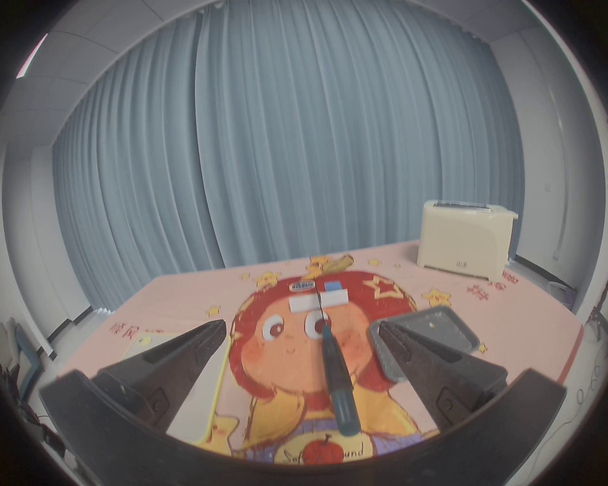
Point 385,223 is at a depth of 41.0 inches.
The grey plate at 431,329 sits 7.8 inches from the camera.
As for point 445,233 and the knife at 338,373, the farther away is point 445,233.
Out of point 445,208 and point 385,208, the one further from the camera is point 385,208.
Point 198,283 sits 18.3 inches from the camera.
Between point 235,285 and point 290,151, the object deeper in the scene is point 290,151.
